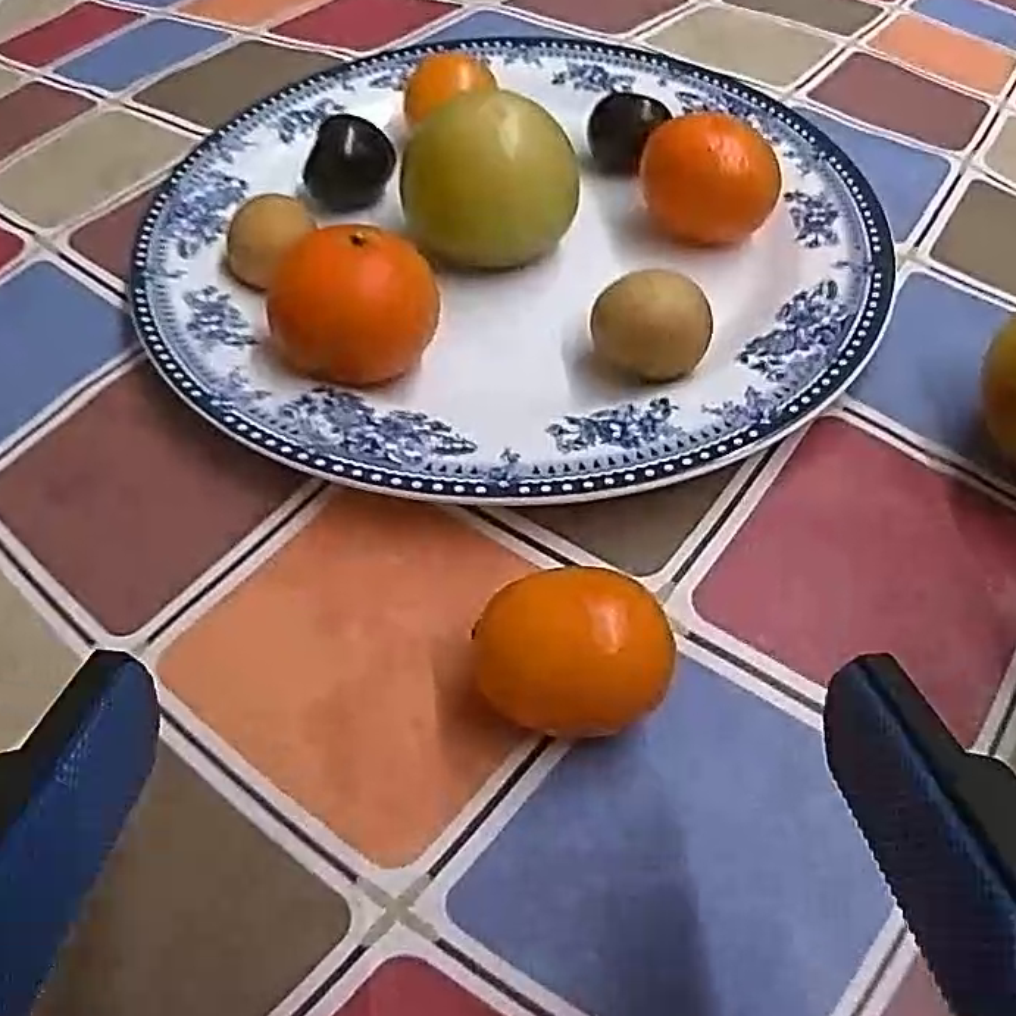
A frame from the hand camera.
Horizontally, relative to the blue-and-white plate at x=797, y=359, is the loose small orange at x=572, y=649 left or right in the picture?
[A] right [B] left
B
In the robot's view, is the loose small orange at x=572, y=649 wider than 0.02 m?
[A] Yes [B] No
A
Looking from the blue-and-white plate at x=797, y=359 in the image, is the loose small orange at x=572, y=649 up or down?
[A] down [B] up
A
